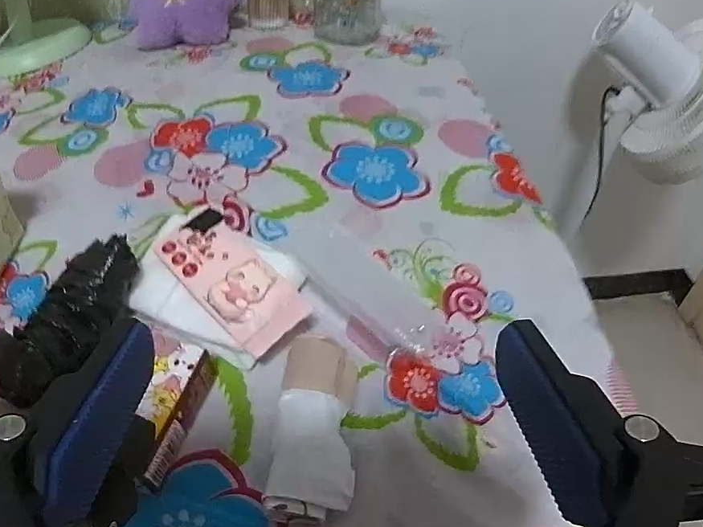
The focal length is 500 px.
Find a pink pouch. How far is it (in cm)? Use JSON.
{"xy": [218, 267], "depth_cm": 25.3}
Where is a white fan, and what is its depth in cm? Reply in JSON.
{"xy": [696, 89], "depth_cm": 53.9}
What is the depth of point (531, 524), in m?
0.170
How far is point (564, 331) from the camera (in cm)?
25.8
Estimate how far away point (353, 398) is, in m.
0.227
